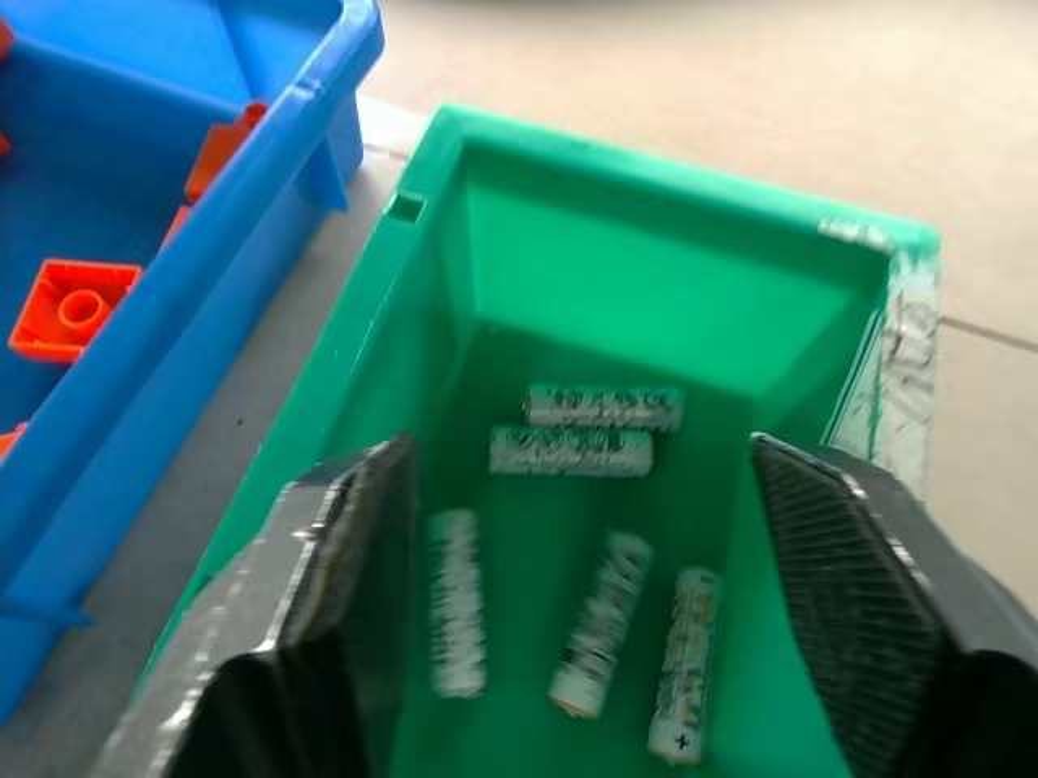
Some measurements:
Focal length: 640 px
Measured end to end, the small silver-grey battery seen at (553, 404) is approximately five centimetres.
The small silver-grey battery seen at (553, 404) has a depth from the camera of nineteen centimetres.
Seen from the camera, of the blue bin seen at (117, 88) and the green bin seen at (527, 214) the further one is the blue bin.
